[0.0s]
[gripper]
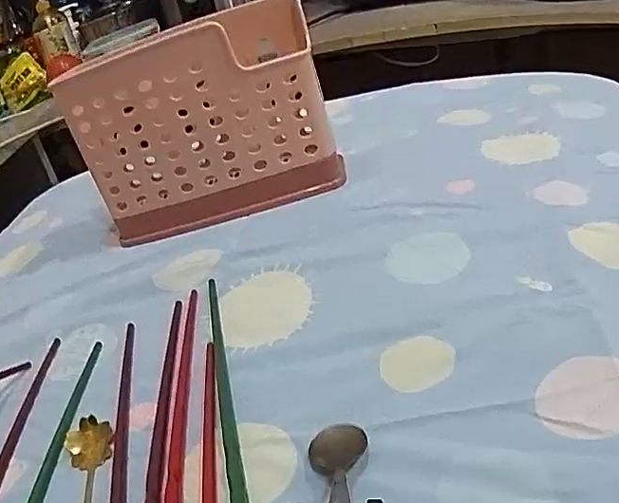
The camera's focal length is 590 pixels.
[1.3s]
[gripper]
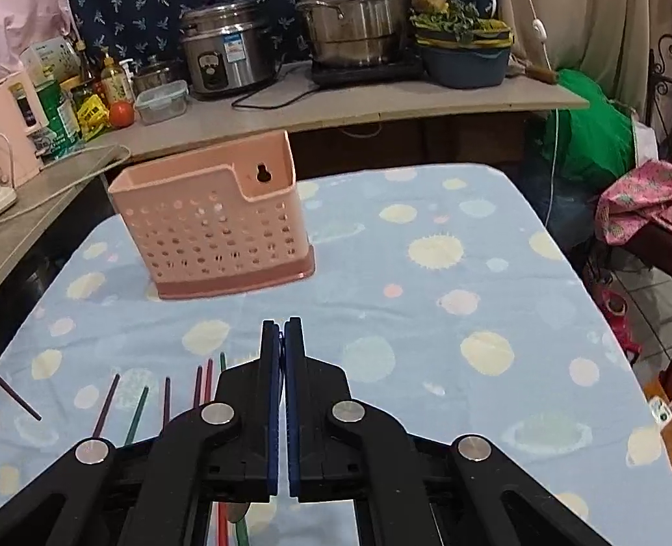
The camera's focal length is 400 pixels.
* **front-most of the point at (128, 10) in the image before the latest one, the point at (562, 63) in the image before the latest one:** the point at (562, 63) in the image before the latest one
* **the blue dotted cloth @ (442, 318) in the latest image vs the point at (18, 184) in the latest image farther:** the point at (18, 184) in the latest image
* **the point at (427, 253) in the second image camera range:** 44 cm
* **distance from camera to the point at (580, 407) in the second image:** 27 cm
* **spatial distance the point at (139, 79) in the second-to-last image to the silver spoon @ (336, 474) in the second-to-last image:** 30 cm
